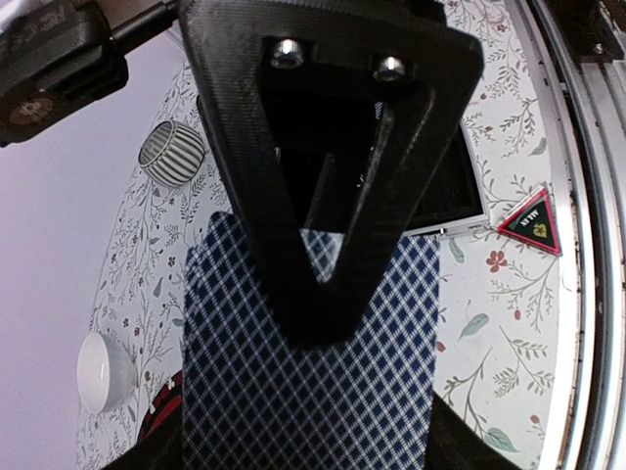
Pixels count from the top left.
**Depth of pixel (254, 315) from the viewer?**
The camera is separated from pixel (254, 315) by 7.4 cm.

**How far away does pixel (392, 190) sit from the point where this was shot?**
The estimated depth of pixel (392, 190) from the camera is 6.8 cm.

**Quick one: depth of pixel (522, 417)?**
The scene depth at pixel (522, 417) is 19.6 cm.

